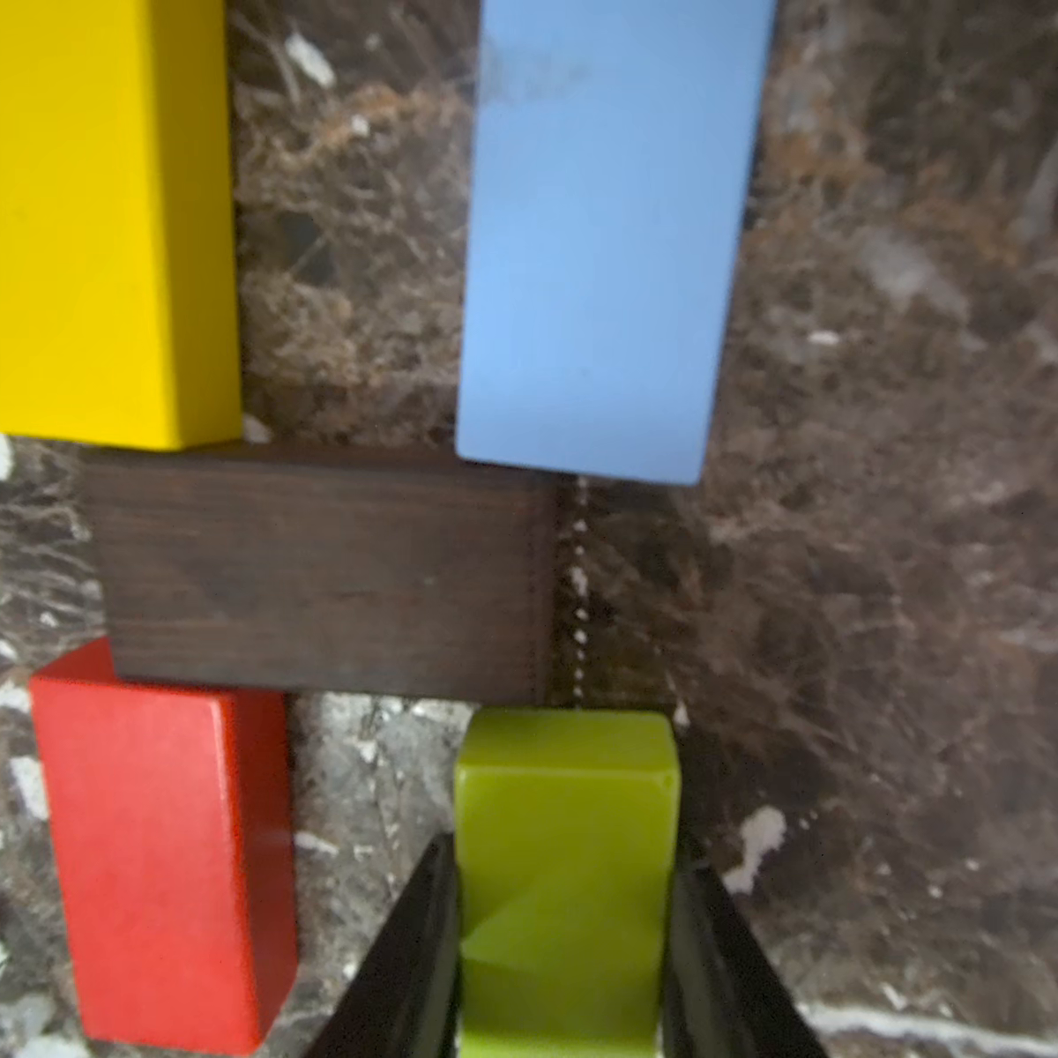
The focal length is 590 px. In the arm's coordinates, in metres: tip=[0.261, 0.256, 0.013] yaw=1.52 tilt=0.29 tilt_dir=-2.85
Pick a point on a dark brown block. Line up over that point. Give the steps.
Dark brown block: at (324, 570)
Where the gripper would land: (562, 869)
Offset right in the image: about -0.029 m
Offset up in the image: about 0.049 m
Image right, in the arm's axes = (cos(yaw), sin(yaw)) = (cos(1.52), sin(1.52)) = (0.051, 0.999)
Image up, in the arm's axes = (-sin(yaw), cos(yaw)) = (-0.999, 0.051)
Move = offset right * image right + offset up * image up = -0.029 * (0.051, 0.999) + 0.049 * (-0.999, 0.051) = (-0.050, -0.026) m
Target = tip + move = (0.261, 0.256) + (-0.050, -0.026) = (0.211, 0.230) m
Length of the move = sqrt((-0.050)^2 + (-0.026)^2) = 0.056 m
Lined up already (within 0.02 m)? 0.056 >= 0.02, so no
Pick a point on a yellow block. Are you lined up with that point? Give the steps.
Yellow block: at (78, 209)
Where the gripper would land: (562, 869)
Offset right in the image: about -0.054 m
Offset up in the image: about 0.087 m
Image right, in the arm's axes = (cos(yaw), sin(yaw)) = (cos(1.52), sin(1.52)) = (0.051, 0.999)
Image up, in the arm's axes = (-sin(yaw), cos(yaw)) = (-0.999, 0.051)
Move = offset right * image right + offset up * image up = -0.054 * (0.051, 0.999) + 0.087 * (-0.999, 0.051) = (-0.090, -0.050) m
Target = tip + move = (0.261, 0.256) + (-0.090, -0.050) = (0.171, 0.206) m
Length of the move = sqrt((-0.090)^2 + (-0.050)^2) = 0.103 m
Lined up (within 0.02 m)? 0.103 >= 0.02, so no
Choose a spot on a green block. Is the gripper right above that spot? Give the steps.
Green block: at (567, 778)
Where the gripper would land: (562, 869)
Offset right in the image: about 0.002 m
Offset up in the image: about 0.023 m
Image right, in the arm's axes = (cos(yaw), sin(yaw)) = (cos(1.52), sin(1.52)) = (0.051, 0.999)
Image up, in the arm's axes = (-sin(yaw), cos(yaw)) = (-0.999, 0.051)
Move = offset right * image right + offset up * image up = 0.002 * (0.051, 0.999) + 0.023 * (-0.999, 0.051) = (-0.023, 0.003) m
Target = tip + move = (0.261, 0.256) + (-0.023, 0.003) = (0.238, 0.259) m
Length of the move = sqrt((-0.023)^2 + 0.003^2) = 0.023 m
Lined up (within 0.02 m)? 0.023 >= 0.02, so no
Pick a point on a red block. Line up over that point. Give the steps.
Red block: at (166, 853)
Where the gripper would land: (562, 869)
Offset right in the image: about -0.057 m
Offset up in the image: about 0.007 m
Image right, in the arm's axes = (cos(yaw), sin(yaw)) = (cos(1.52), sin(1.52)) = (0.051, 0.999)
Image up, in the arm's axes = (-sin(yaw), cos(yaw)) = (-0.999, 0.051)
Move = offset right * image right + offset up * image up = -0.057 * (0.051, 0.999) + 0.007 * (-0.999, 0.051) = (-0.010, -0.057) m
Target = tip + move = (0.261, 0.256) + (-0.010, -0.057) = (0.251, 0.199) m
Length of the move = sqrt((-0.010)^2 + (-0.057)^2) = 0.058 m
Lined up already (within 0.02 m)? 0.058 >= 0.02, so no
